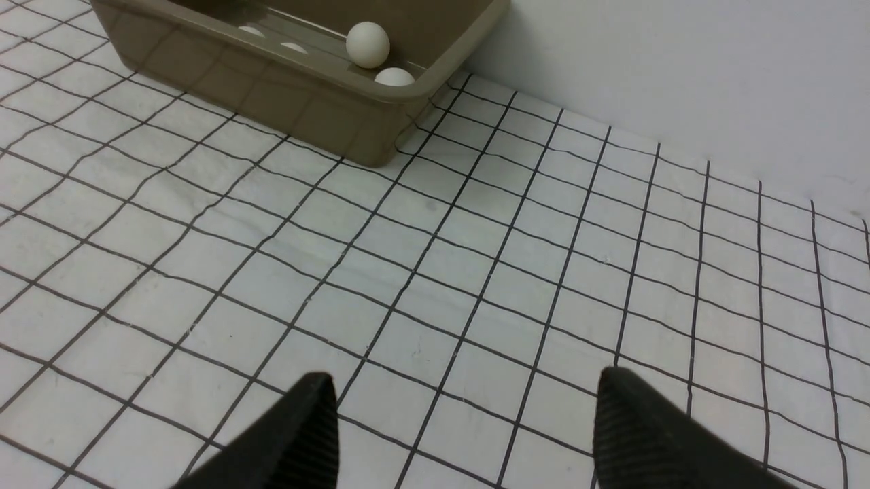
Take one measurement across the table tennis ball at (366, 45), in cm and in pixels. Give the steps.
True size ≈ 4.0 cm
Edge pixels: (346, 45), (389, 45)
Size in pixels = 389 − 346 = 43 px
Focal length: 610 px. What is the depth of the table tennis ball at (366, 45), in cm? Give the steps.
Depth = focal length × true size / size in pixels = 610 × 4.0 / 43 = 56.7 cm
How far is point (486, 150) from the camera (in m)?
0.531
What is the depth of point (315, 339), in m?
0.363
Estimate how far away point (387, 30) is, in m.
0.594
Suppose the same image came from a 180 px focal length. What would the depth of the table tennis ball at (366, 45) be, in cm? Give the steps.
Depth = focal length × true size / size in pixels = 180 × 4.0 / 43 = 16.7 cm
